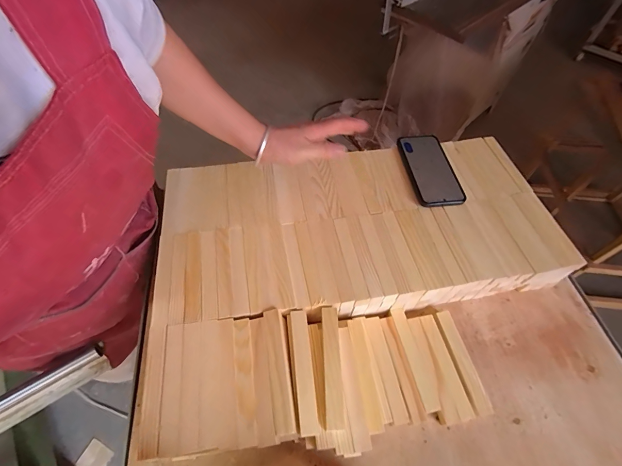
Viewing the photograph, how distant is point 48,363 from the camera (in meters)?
0.541

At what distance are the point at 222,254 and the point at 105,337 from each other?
0.307 m

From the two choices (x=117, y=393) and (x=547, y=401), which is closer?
(x=547, y=401)

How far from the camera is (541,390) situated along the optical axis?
1.447 feet

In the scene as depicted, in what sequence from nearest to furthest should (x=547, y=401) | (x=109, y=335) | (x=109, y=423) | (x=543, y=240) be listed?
(x=547, y=401) < (x=543, y=240) < (x=109, y=335) < (x=109, y=423)

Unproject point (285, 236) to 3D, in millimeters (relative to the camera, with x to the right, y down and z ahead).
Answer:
(-39, 6, 493)

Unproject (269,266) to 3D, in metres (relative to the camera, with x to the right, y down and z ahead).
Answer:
(-0.060, 0.049, 0.460)

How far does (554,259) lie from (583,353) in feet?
0.471

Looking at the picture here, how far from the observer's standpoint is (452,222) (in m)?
0.513

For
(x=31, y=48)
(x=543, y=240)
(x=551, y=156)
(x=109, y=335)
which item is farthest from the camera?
(x=551, y=156)

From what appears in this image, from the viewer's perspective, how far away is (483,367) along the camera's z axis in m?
0.463

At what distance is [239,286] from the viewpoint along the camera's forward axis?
1.448 feet

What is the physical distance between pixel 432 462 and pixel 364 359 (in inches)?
5.62

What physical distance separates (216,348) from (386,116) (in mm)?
1662

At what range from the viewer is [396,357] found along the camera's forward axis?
17.98 inches

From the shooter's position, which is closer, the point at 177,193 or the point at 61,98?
the point at 61,98

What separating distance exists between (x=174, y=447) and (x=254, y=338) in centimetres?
13.6

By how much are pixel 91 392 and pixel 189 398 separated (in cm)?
112.6

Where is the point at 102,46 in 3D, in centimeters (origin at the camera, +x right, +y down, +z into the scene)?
(-13.9, -12.4, 21.3)

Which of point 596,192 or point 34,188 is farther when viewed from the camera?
point 596,192

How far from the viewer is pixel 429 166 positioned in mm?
558

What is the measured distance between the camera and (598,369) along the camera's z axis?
451 mm

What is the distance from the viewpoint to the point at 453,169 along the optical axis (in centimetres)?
56.2
